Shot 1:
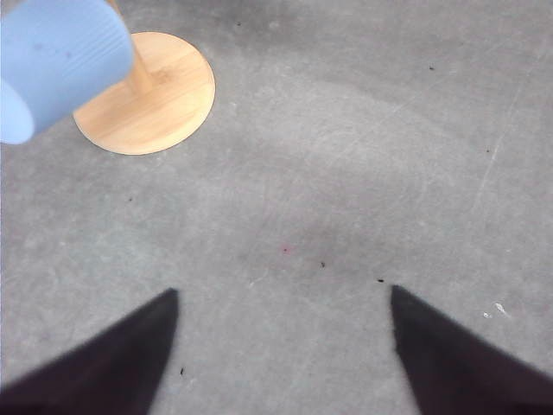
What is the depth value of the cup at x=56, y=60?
251 millimeters

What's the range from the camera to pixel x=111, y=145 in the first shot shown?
397 millimeters

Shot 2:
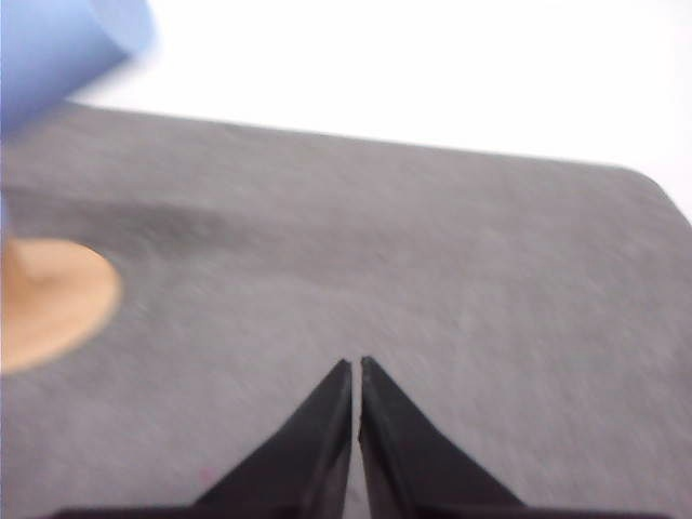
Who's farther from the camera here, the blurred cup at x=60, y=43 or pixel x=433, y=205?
pixel x=433, y=205

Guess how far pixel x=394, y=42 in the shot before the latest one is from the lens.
449 millimeters

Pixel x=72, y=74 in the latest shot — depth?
250 millimeters

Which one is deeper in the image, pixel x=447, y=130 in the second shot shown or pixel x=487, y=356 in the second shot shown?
pixel x=447, y=130 in the second shot shown

